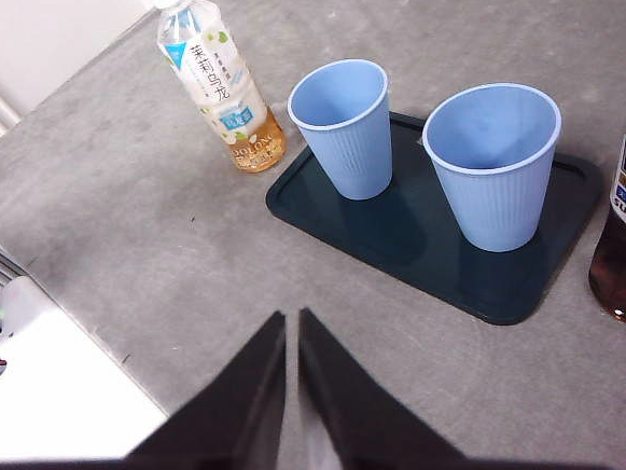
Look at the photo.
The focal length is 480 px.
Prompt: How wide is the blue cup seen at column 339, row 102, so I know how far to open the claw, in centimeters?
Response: Approx. 7.3 centimeters

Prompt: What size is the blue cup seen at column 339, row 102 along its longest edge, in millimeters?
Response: Approx. 123 millimeters

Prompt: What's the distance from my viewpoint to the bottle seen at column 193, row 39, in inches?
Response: Approx. 16.1 inches

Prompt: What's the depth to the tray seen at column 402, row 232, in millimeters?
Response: Approx. 420 millimeters

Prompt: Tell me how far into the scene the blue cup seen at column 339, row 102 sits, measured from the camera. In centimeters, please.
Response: Approx. 43.5 centimeters

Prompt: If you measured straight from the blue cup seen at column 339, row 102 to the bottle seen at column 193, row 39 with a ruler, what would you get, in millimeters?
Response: Approx. 137 millimeters

